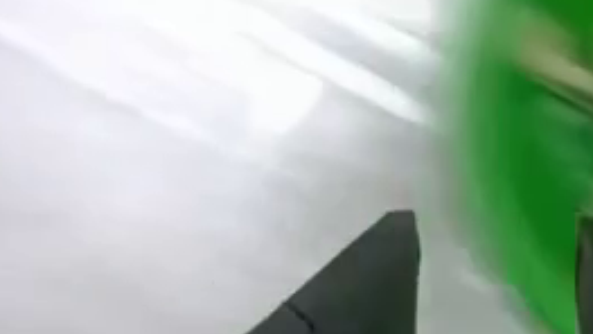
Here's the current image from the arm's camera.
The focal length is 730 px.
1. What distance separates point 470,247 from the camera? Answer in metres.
The depth is 0.306 m.
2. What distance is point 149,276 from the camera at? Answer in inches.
About 12.6 in.
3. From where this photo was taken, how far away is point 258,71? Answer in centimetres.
It's roughly 31.3 cm from the lens.
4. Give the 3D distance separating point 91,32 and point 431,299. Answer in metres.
I get 0.180 m.
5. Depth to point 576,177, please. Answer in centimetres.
Depth: 28.0 cm.
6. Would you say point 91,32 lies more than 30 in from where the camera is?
Nope.
